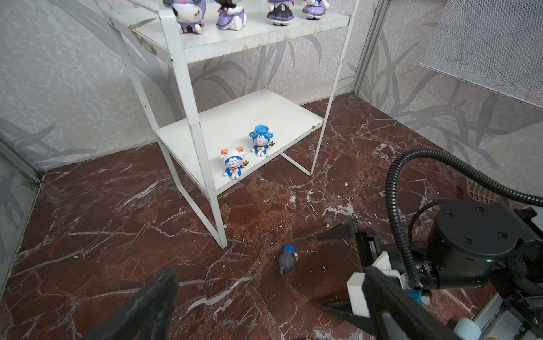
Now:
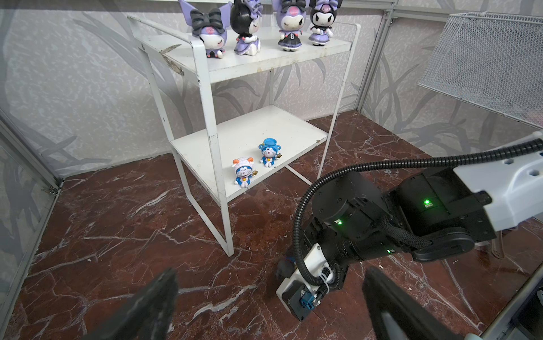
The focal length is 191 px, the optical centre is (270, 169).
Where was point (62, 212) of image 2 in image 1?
[45, 207]
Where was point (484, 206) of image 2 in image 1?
moved
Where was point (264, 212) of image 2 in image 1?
[258, 202]
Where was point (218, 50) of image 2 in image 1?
[196, 24]
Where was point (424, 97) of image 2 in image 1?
[424, 78]
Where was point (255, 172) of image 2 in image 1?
[246, 162]
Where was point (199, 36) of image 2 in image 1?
[171, 5]
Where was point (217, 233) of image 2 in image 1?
[209, 224]
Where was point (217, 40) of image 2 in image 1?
[193, 11]
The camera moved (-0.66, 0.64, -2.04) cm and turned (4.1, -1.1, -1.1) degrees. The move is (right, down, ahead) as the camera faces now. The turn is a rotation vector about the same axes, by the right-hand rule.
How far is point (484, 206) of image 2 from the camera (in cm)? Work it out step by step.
In image 1: it moved, so can't triangulate
Estimated depth ≈ 15.8 cm
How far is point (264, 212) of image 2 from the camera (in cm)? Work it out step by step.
In image 1: (258, 202)
Lens distortion: small
Corrected for the turn = (258, 202) rotated by (-4.1, 1.1, 1.1) degrees = (261, 216)
Disparity in y = 216 - 212 = 4 px, too small to triangulate
Estimated depth ≈ 48.1 cm
